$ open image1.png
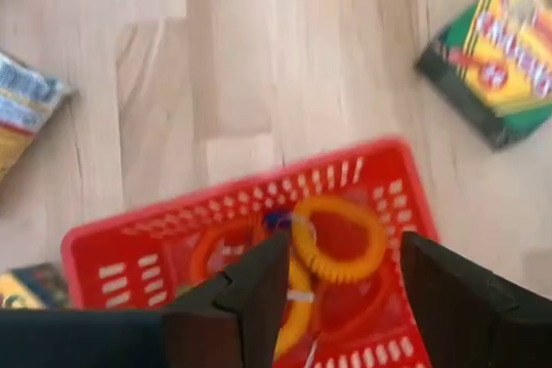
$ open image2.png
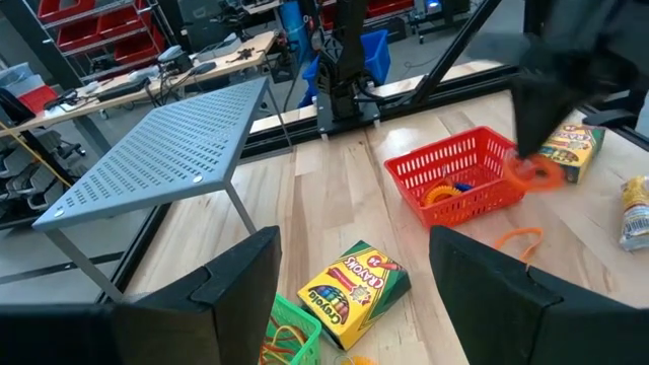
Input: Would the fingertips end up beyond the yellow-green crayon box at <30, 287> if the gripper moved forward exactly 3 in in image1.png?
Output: Yep.
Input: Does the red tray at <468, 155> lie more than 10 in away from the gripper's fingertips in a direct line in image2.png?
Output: Yep.
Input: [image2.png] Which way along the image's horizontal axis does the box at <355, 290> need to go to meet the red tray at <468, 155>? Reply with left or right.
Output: Right.
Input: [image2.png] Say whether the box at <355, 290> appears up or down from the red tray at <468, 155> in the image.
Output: Down.
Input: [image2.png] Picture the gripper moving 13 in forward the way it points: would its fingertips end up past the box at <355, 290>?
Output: Yep.
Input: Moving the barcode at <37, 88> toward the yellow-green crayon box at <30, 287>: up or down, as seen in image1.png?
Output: Down.
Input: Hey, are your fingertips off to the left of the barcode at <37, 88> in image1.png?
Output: Nope.
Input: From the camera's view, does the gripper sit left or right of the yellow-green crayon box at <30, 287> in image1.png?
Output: Right.
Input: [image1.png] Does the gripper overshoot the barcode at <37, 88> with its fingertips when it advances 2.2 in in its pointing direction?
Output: Nope.
